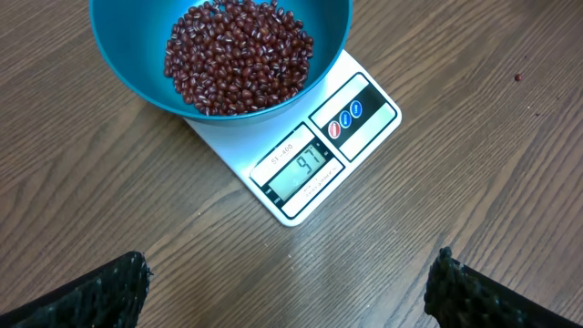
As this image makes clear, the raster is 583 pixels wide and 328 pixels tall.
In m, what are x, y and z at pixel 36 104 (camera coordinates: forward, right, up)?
(0.270, -0.236, 0.056)

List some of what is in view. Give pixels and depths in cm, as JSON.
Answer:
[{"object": "display", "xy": [301, 173], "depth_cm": 25.7}, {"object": "beans", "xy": [239, 55], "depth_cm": 23.7}]

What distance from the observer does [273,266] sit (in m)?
0.256

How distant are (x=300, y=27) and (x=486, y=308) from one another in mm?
240

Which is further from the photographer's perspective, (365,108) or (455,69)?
(455,69)

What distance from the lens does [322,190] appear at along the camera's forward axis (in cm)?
25.7

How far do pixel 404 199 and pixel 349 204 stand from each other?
53 millimetres

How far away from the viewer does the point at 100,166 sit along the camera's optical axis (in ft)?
0.860

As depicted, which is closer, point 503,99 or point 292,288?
point 292,288

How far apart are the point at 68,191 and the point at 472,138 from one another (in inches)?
14.98

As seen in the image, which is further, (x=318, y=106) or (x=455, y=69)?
(x=455, y=69)

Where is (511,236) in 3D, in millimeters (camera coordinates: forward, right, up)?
(277, 207, -68)

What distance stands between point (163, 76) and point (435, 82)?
10.21 inches

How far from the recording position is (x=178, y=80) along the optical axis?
0.236m

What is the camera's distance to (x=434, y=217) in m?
0.275

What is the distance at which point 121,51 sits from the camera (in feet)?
0.640

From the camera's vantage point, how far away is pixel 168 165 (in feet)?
0.874

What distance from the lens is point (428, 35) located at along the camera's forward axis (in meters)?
0.312
